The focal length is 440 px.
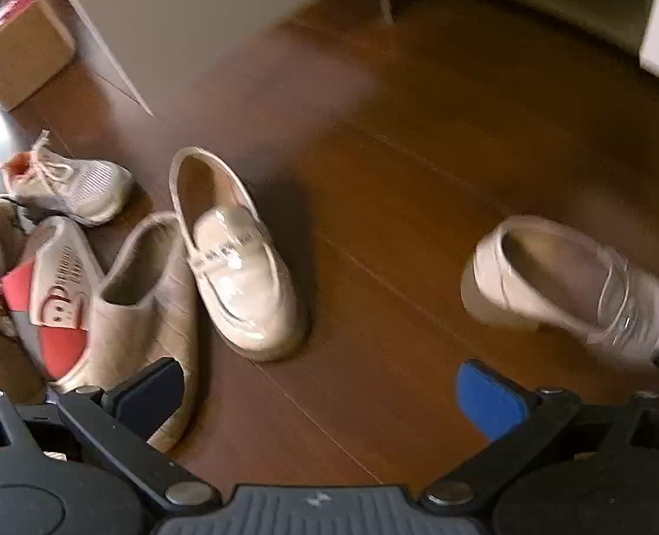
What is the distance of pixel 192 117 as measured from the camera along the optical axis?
0.608 m

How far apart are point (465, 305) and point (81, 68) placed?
0.906 metres

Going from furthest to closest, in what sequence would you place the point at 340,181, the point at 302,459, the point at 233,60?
the point at 233,60, the point at 340,181, the point at 302,459

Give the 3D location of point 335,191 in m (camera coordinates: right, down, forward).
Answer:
(0.007, -0.084, 0.492)

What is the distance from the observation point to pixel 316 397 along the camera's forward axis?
394 millimetres

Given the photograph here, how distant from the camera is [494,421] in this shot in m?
0.113

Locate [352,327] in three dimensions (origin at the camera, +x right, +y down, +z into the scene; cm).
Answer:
(2.2, 5.6, 41.8)

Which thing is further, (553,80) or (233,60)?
(233,60)

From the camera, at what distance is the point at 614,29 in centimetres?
36.5

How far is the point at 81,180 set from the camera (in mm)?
517

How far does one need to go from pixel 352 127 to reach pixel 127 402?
1.583 ft

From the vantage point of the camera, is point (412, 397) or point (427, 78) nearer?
point (412, 397)

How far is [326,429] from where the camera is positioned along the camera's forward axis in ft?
1.242

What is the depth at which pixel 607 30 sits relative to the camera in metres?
0.373

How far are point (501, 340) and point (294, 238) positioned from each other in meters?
0.236

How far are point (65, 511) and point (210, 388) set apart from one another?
384 mm

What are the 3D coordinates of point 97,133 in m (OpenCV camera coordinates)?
(-0.390, -0.226, 0.655)

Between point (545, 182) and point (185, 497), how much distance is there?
48.0cm

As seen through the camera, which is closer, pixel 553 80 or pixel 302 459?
pixel 302 459

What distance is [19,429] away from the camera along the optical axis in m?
0.070

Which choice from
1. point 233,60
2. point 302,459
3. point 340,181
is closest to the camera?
point 302,459

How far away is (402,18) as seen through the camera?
0.625 metres

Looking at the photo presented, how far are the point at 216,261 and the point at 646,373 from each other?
425 mm
